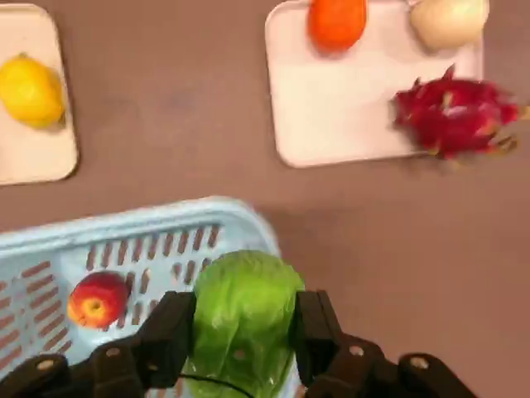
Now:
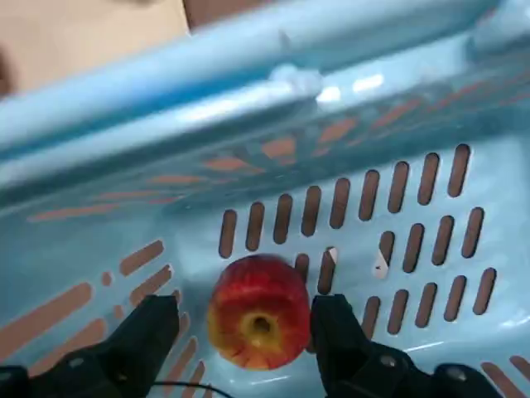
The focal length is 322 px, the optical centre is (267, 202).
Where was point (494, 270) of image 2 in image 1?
hidden
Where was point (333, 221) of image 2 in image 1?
[149, 256]
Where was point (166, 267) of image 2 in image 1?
[50, 275]
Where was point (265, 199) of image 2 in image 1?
[113, 242]
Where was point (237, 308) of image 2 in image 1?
[82, 297]
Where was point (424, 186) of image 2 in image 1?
[195, 243]
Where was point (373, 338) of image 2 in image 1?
hidden
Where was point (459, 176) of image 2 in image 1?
[213, 239]
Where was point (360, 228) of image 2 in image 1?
[163, 260]
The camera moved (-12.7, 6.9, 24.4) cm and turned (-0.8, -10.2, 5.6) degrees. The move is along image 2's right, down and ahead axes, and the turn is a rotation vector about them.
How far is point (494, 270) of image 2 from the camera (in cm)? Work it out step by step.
Match in image 1: hidden, so can't triangulate
Depth by eye ≈ 23.5 cm
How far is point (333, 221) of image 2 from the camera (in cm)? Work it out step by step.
Match in image 1: (149, 256)
Lens distortion: small
Corrected for the turn = (149, 256) rotated by (0.8, 10.2, -5.6) degrees = (216, 257)
Parallax in x = 216 − 333 = -117 px
Pixels from centre = 216 − 267 = -51 px
Depth = (focal length × move right − pixels from centre × move ahead) ÷ parallax = (322 × (-12.7) − (-51) × 24.4) ÷ (-117) = (-4089.4 − (-1244.4)) ÷ (-117) = -2845 ÷ (-117) = 24.3 cm
